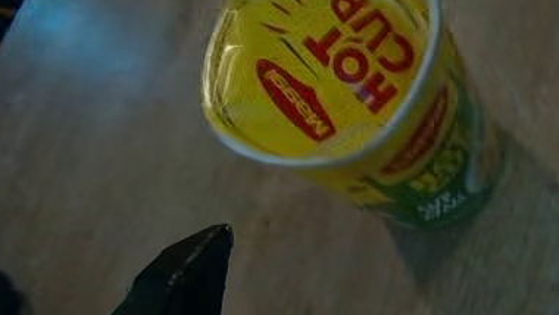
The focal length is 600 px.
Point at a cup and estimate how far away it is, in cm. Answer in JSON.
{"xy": [342, 86], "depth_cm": 18.8}
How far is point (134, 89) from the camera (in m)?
0.376
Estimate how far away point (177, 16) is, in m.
0.383
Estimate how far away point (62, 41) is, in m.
0.438
